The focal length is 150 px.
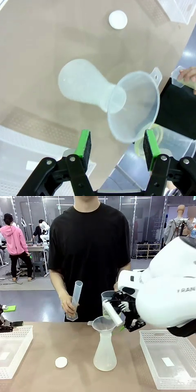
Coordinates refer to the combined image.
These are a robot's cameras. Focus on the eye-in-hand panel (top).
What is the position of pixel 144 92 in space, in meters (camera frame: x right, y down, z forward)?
(0.071, -0.009, 0.218)

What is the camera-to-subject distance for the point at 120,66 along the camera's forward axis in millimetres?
424

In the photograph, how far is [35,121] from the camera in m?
0.348

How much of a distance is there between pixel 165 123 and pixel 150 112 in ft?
1.154

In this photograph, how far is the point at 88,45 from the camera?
35.5 centimetres

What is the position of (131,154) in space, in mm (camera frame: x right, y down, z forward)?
(508, 877, 2141)

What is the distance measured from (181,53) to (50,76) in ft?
1.806

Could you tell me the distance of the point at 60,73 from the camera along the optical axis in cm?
34.4

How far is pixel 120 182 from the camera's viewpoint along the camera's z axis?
2.192 m

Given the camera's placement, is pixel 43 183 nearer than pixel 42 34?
Yes

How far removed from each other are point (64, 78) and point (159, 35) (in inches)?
14.20

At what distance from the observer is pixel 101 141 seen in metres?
0.482

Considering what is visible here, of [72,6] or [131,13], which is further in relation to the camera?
[131,13]

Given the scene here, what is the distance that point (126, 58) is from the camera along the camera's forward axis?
425mm

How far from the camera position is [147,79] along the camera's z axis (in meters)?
0.199

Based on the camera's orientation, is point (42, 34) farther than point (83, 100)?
No

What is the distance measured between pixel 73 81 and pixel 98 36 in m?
0.132
